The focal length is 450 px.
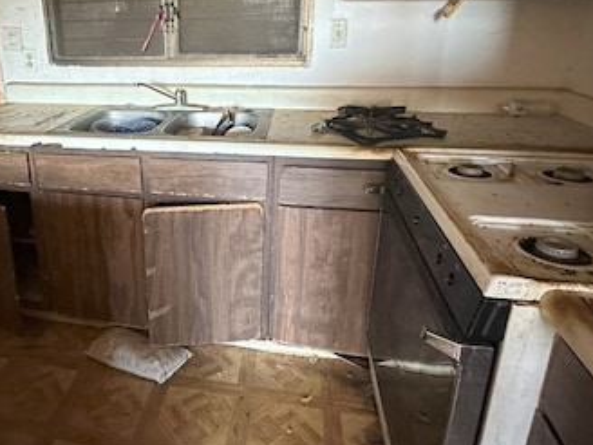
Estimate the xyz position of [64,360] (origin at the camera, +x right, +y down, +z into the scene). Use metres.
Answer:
(-0.93, 0.55, 1.70)

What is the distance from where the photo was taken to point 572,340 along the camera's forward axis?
789mm

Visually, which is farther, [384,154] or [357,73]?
[357,73]

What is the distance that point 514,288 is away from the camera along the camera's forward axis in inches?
33.3

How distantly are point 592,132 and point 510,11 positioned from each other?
0.54 m

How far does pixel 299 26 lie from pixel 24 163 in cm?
127

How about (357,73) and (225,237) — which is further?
(357,73)

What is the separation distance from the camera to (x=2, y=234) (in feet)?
5.00

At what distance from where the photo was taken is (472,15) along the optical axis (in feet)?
6.18

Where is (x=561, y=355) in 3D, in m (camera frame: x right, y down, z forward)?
(0.38, 0.19, 0.84)

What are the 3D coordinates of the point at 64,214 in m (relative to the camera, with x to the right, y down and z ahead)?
(-0.90, -0.03, 1.59)

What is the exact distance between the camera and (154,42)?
188 cm

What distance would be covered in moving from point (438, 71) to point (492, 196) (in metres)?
0.97

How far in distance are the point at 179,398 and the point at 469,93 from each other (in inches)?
64.4

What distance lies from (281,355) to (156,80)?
1324mm

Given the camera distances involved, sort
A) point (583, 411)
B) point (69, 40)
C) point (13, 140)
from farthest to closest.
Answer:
point (69, 40), point (13, 140), point (583, 411)

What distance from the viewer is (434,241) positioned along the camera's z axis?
3.61 ft

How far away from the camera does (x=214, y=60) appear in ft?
6.29

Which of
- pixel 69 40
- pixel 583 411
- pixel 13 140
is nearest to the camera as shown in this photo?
pixel 583 411

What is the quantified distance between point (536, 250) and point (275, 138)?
2.77 ft

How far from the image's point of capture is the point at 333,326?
1.76m

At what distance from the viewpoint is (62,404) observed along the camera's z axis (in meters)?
1.52

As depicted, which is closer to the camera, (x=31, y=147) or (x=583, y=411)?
(x=583, y=411)
